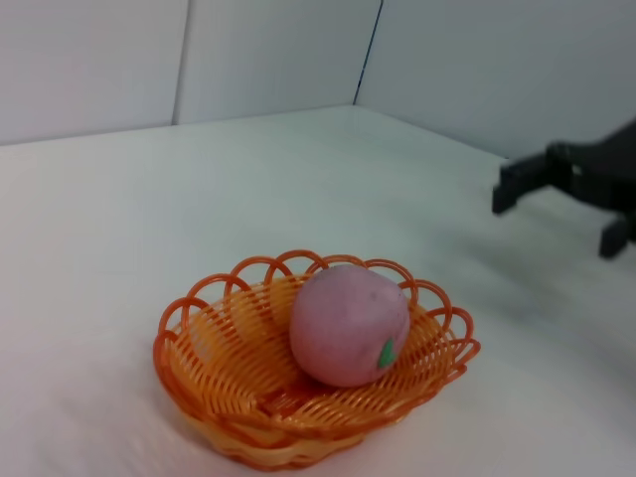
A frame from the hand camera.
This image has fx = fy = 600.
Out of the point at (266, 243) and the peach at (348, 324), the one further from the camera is the point at (266, 243).
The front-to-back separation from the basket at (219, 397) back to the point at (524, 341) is 0.119 meters.
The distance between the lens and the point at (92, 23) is 0.498 meters.
